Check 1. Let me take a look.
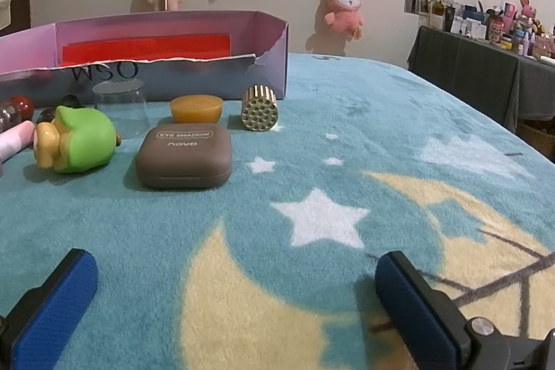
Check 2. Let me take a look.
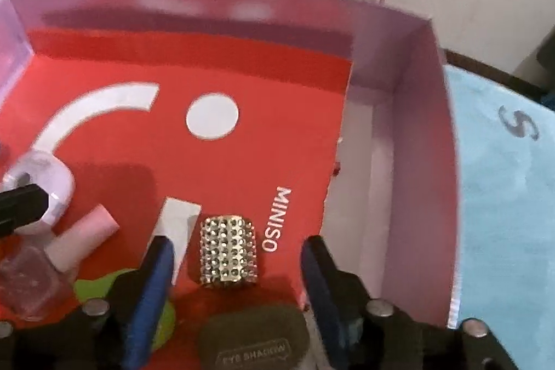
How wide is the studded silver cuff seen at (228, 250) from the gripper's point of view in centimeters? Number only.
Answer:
2.4
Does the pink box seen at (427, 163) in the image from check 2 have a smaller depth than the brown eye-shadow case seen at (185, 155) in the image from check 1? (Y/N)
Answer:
Y.
